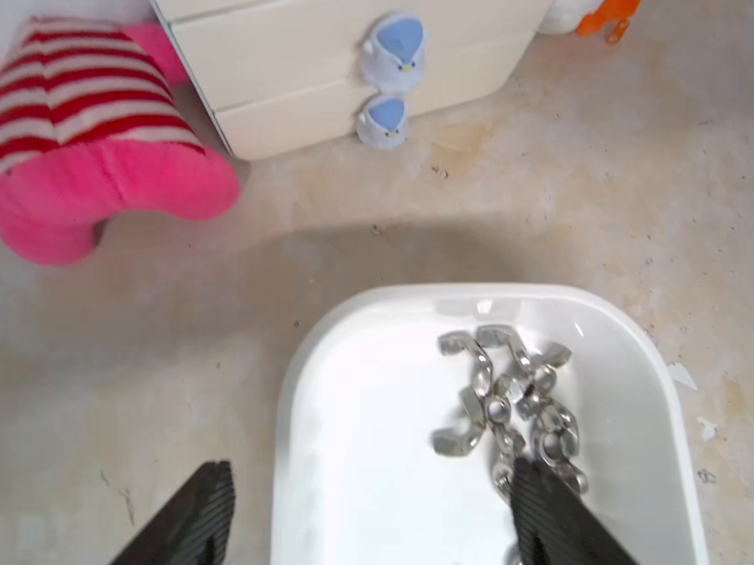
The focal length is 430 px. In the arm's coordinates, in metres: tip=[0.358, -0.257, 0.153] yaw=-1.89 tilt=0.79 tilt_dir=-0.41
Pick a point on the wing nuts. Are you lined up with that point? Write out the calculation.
Wing nuts: at (511, 398)
Where the gripper would land if lowered vertically: (362, 428)
Gap right in the picture ≈ 0.081 m
Gap up in the picture ≈ 0.013 m
Picture right, in the arm's axes = (cos(yaw), sin(yaw)) = (cos(-1.89), sin(-1.89)) = (-0.314, -0.949)
Picture up, in the arm's axes = (-sin(yaw), cos(yaw)) = (0.949, -0.314)
Move = gap right × picture right + gap up × picture up = 0.081 × (-0.314, -0.949) + 0.013 × (0.949, -0.314) = (-0.013, -0.081) m
Target = tip + move = (0.358, -0.257) + (-0.013, -0.081) = (0.345, -0.338) m
Length of the move = √((-0.013)² + (-0.081)²) = 0.082 m
Lined up (within 0.02 m)? 0.082 ≥ 0.02, so no
